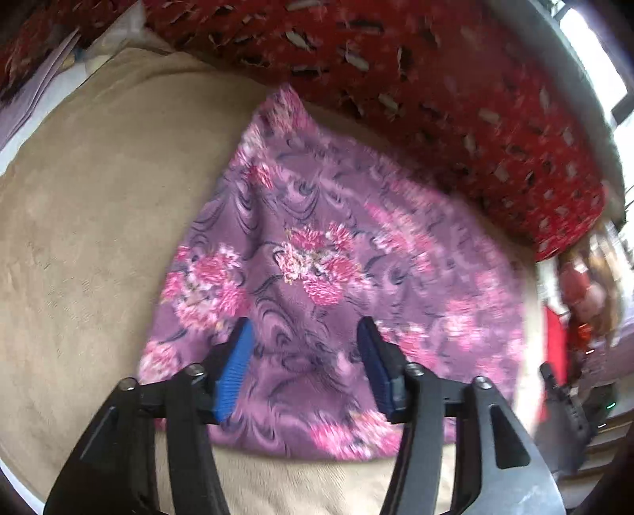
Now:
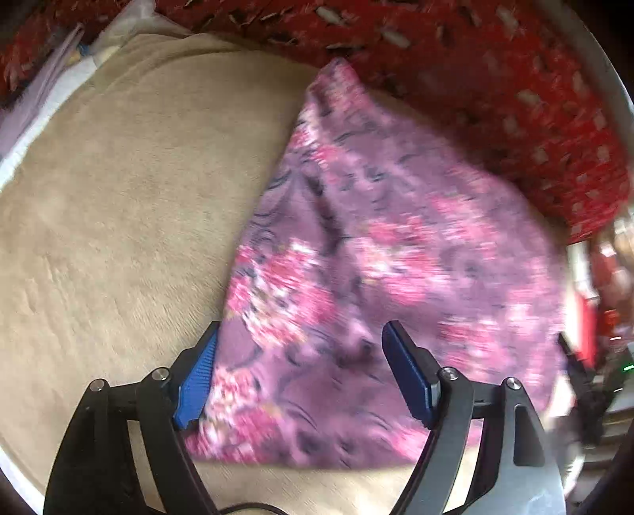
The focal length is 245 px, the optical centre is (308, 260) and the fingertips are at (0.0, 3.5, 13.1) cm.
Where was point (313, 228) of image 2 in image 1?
[239, 235]
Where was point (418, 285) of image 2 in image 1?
[337, 288]
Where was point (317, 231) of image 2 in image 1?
[242, 238]
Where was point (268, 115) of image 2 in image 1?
[223, 134]
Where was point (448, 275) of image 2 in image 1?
[371, 281]
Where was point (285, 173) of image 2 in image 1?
[222, 187]
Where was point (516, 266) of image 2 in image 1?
[457, 278]
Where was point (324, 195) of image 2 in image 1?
[253, 207]
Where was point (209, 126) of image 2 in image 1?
[174, 142]
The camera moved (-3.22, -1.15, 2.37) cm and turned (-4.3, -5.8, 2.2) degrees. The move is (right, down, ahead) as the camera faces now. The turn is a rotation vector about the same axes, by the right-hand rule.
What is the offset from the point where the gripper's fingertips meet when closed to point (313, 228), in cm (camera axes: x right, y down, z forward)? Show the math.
Same point in image 1: (239, 235)
Lens distortion: small
Without the rotation = (239, 235) rotated by (4.3, 5.8, -2.2) degrees = (263, 219)
Shift in x = 263 - 313 = -50 px
Pixels from centre = 263 - 308 = -45 px
Depth = (focal length * move right - pixels from centre * move ahead) / shift = (245 * (-3.22) - (-45) * 2.37) / (-50) = (-788.9 - (-106.65)) / (-50) = -682.25 / (-50) = 13.6 cm
Right of the camera = (x - centre x) * depth / focal length = (313 - 308) * 13.6 / 245 = 0.3 cm
Down from the camera = (y - centre y) * depth / focal length = (228 - 260) * 13.6 / 245 = -1.8 cm
Offset = (right, down, depth) - fingertips = (0.3, -1.8, 13.6) - (0.0, 3.5, 13.1) = (0.3, -5.3, 0.5) cm
Would closing now pinch that exact spot? no
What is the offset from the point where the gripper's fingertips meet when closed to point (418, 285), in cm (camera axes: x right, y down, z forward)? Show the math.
Same point in image 1: (337, 288)
Lens distortion: too large to triangulate
Depth ~ 13.9 cm
Right of the camera ~ 6.7 cm
Down from the camera ~ 1.5 cm
Offset = (right, down, depth) - fingertips = (6.7, 1.5, 13.9) - (0.0, 3.5, 13.1) = (6.7, -2.0, 0.8) cm
Would closing now pinch that exact spot? no
